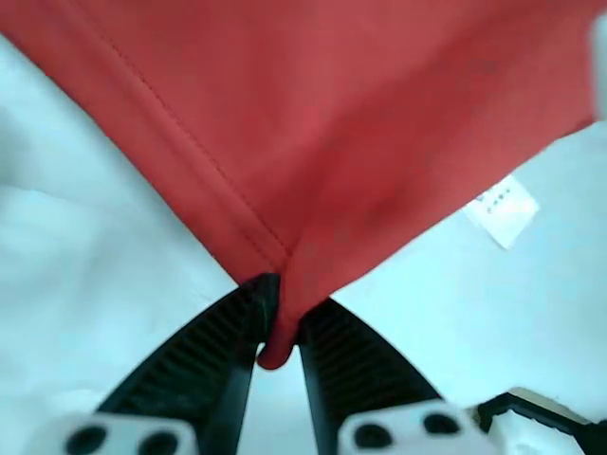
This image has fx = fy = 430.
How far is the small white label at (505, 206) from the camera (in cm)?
16.0
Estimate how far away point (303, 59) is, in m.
0.135
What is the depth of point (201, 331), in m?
0.103
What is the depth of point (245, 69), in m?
0.136
